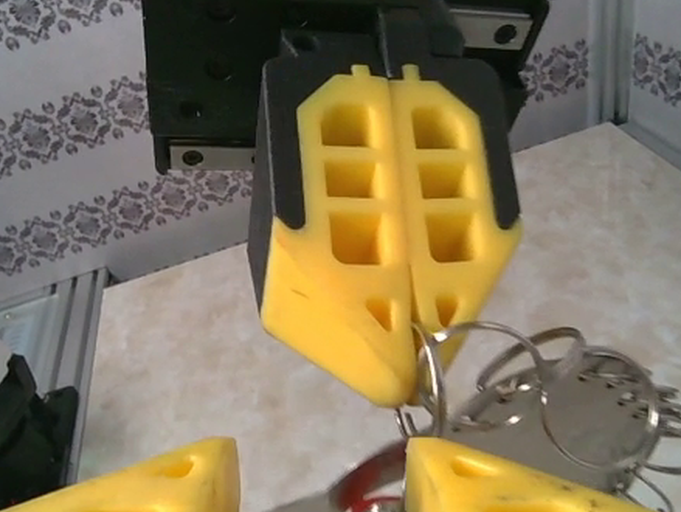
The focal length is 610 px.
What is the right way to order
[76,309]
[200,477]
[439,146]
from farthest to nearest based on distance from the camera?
[76,309]
[439,146]
[200,477]

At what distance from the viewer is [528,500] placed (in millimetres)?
72

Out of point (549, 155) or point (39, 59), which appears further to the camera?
point (549, 155)

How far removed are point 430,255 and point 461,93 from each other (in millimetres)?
38

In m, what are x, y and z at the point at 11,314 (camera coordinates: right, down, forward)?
(-0.435, 0.077, 0.791)

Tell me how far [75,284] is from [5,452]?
0.337 meters

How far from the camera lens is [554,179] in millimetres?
748

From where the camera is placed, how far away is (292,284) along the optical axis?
0.380ft

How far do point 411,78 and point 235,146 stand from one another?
60 millimetres

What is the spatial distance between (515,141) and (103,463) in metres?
0.657

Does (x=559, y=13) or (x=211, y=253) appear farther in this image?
(x=211, y=253)

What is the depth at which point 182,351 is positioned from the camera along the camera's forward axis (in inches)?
26.08

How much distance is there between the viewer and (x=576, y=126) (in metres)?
0.868

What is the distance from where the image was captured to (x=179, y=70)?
142 millimetres

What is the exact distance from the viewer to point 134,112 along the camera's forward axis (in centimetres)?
71.4

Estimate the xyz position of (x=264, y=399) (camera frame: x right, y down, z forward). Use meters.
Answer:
(-0.073, 0.137, 0.584)

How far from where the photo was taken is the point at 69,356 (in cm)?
69.9

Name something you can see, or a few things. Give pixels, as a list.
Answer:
- keyring (585,405)
- red-headed key (363,498)
